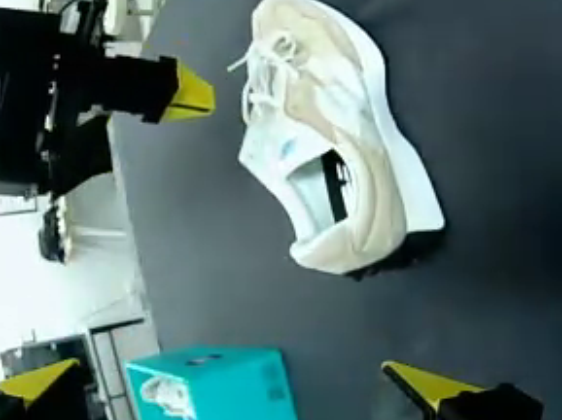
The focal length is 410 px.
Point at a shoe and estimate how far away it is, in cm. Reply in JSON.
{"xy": [345, 156], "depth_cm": 28.8}
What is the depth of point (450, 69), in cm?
27.5
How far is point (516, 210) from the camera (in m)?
0.244
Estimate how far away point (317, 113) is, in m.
0.298
